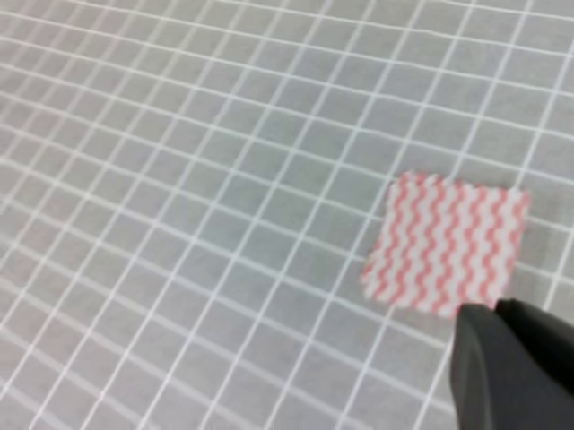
From the viewpoint of this shot, is the towel at (x=446, y=245) under 0.2 m away? Answer yes or no.

no

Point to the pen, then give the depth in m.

There isn't a pen in this view.

Please give distance of the spot at pixel (x=115, y=238) from the spot at pixel (x=90, y=401).

It comes to 0.149 m.

